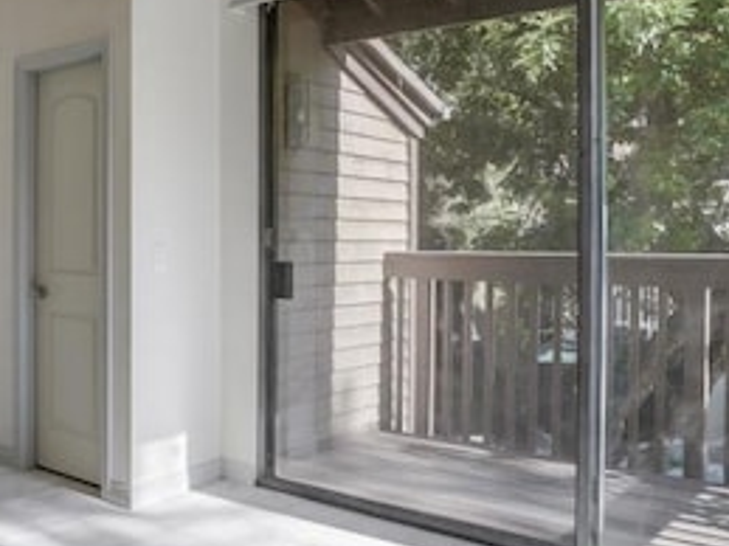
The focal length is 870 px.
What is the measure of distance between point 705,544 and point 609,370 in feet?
2.16

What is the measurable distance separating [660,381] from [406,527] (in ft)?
3.89

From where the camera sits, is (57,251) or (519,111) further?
(57,251)

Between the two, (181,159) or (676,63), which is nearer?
(676,63)

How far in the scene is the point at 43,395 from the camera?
440 cm

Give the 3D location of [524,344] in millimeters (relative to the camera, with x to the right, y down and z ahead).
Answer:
(587, 275, 3666)

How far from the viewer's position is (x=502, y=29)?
3.66m

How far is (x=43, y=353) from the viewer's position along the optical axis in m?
4.39

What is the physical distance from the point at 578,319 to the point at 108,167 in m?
2.08

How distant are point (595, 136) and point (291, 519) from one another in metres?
1.99

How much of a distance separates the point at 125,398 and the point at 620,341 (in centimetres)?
203

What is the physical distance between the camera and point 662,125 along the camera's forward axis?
11.2 ft

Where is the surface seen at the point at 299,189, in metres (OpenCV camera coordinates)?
(-0.33, -0.40, 4.24)

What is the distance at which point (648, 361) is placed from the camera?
136 inches

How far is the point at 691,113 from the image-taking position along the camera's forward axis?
11.0ft

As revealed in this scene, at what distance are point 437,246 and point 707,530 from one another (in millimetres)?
1381

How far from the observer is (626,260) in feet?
11.4

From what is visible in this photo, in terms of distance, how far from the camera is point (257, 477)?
435 centimetres

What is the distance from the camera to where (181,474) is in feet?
13.7

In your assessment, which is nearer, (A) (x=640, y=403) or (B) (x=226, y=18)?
(A) (x=640, y=403)

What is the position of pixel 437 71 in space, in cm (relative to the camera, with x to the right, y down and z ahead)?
(28, -84, 380)
